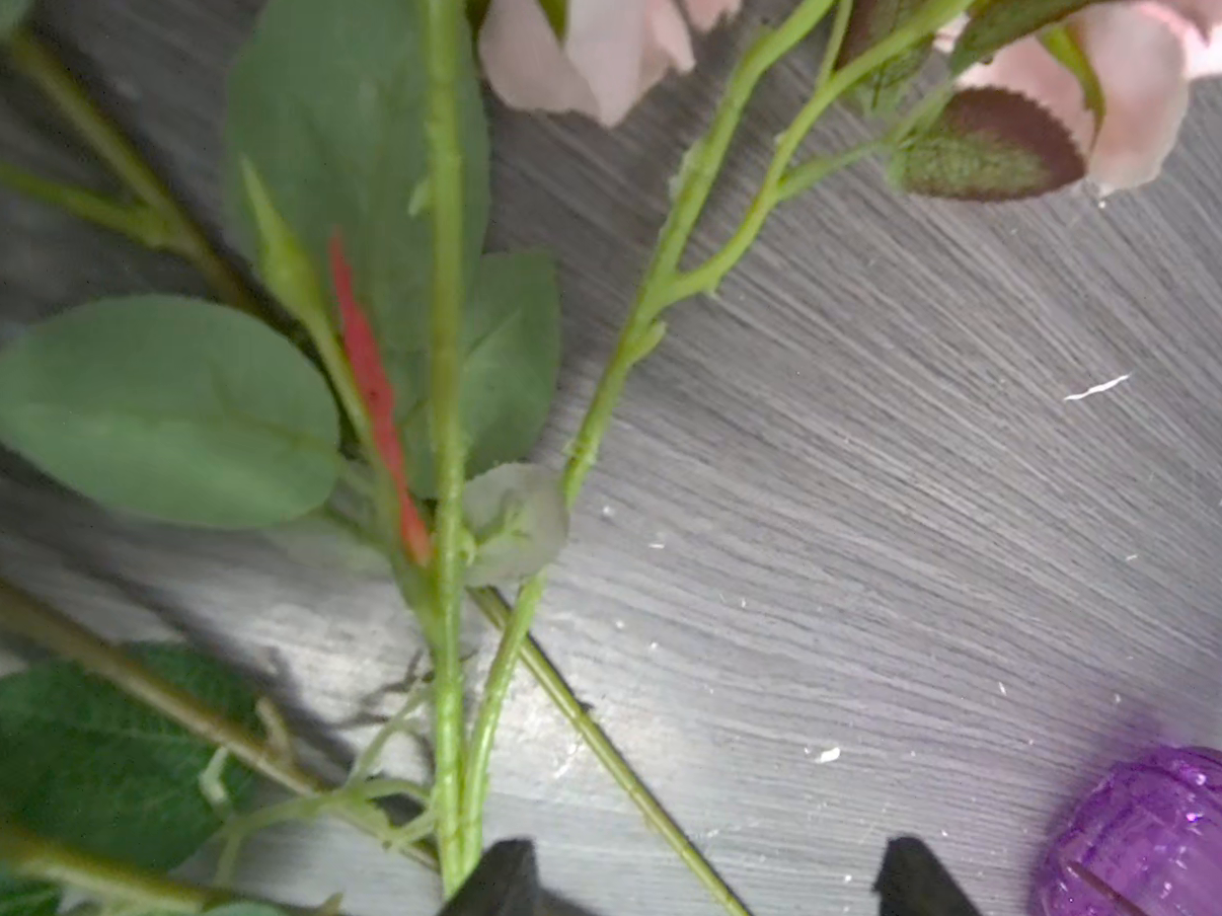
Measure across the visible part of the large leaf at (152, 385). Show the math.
Actual span ≈ 2.8 cm
Edges: (122, 509), (175, 297)
Span in the image = √((175 − 122)² + (509 − 297)²) = 219 px
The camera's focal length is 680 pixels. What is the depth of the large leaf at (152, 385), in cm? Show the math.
Depth = focal length × actual span / span in the image = 680 × 2.8 / 219 = 8.7 cm
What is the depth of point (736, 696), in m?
0.163
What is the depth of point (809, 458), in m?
0.150
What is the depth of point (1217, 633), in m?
0.250
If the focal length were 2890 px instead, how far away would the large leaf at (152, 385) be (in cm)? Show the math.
Depth = focal length × actual span / span in the image = 2890 × 2.8 / 219 = 36.9 cm
